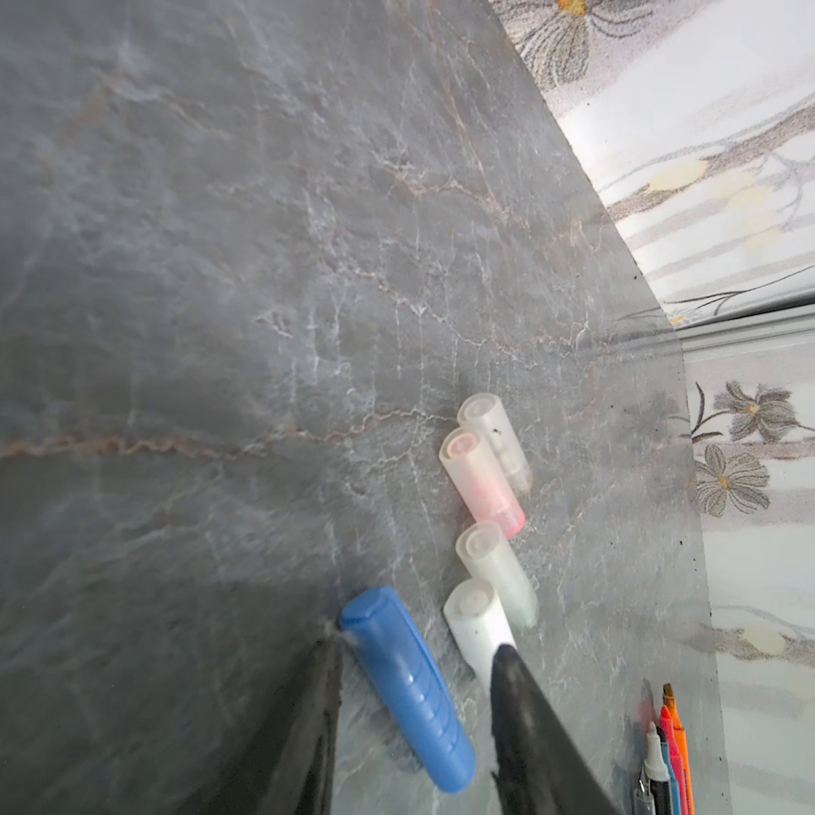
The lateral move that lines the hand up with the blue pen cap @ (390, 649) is 3 mm left.
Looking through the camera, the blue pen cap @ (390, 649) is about 100 mm away.
